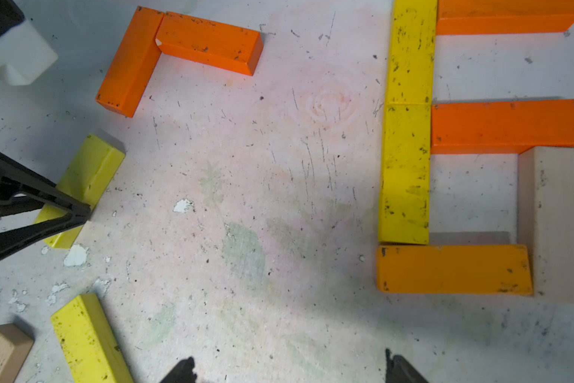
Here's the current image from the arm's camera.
1. What is the forward (approach-axis) distance from the jaw tips to the bottom orange block at pixel (415, 269)?
A. 40 millimetres
B. 70 millimetres
B.
2. Give the lateral move that would center the gripper on the bottom orange block at pixel (415, 269).
A. right by 82 millimetres
B. left by 82 millimetres
A.
3. need to line the fingers up with the yellow building block at pixel (407, 120), which way, left or right?
A. left
B. right
B.
4. For the yellow building block at pixel (407, 120), give the up-or-down offset from the gripper's boresight in the wrist image.
A. down by 68 millimetres
B. up by 68 millimetres
B.
5. how far is the yellow building block at pixel (407, 120) in front of gripper along the direction its pointing
A. 125 millimetres
B. 82 millimetres
C. 191 millimetres
D. 293 millimetres
A.
